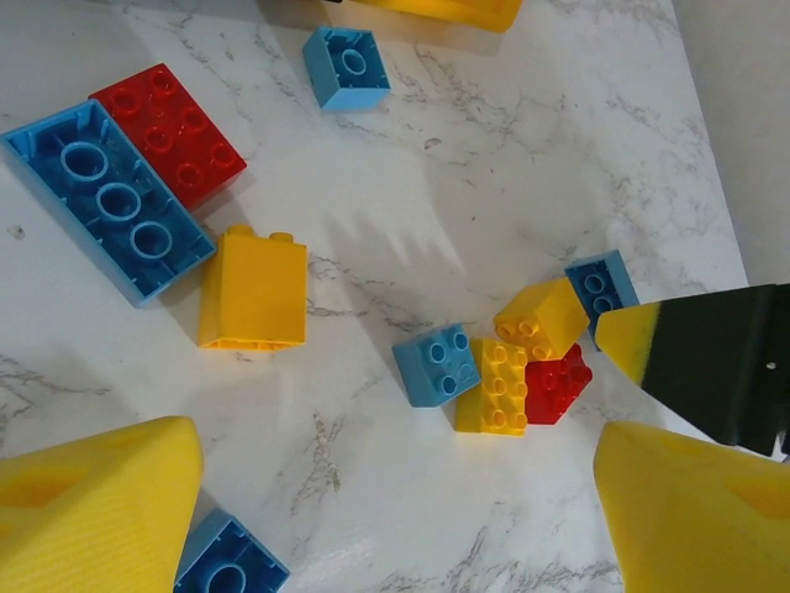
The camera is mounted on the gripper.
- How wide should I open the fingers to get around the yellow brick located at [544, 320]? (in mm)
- 45 mm
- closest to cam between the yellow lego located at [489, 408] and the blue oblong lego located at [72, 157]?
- the blue oblong lego
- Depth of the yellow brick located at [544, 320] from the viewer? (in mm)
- 260 mm
